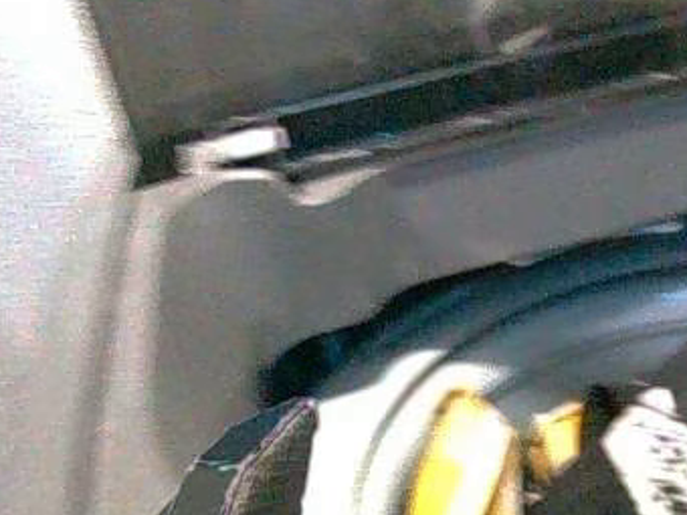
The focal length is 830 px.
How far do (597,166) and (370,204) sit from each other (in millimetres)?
119

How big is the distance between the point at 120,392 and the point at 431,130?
22.9 centimetres

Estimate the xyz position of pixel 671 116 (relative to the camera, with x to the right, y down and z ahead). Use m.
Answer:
(0.166, -0.072, 0.405)

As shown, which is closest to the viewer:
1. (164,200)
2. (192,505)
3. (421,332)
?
(192,505)

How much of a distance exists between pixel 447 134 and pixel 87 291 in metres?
0.200

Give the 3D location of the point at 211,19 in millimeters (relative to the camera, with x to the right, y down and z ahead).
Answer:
(-60, -109, 399)

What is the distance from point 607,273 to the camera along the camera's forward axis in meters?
0.497

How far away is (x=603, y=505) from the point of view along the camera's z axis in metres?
0.352

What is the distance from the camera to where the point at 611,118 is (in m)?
0.404

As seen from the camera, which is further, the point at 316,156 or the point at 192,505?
the point at 316,156

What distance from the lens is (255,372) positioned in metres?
0.349

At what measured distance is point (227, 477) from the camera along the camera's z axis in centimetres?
8.6

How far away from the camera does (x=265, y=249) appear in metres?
0.385

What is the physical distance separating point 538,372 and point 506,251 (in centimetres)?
9.1

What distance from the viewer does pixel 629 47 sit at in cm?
40.5

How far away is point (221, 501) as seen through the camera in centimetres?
8.2

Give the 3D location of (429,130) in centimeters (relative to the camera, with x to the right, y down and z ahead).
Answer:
(4.3, -6.3, 41.1)

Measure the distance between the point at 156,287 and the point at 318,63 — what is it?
0.169 meters

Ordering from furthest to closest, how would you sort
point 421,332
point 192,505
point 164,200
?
point 421,332 → point 164,200 → point 192,505

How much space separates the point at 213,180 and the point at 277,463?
29.0 cm

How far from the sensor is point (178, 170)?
0.395 m

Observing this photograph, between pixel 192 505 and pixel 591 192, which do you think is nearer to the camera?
pixel 192 505

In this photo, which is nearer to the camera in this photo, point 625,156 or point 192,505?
point 192,505
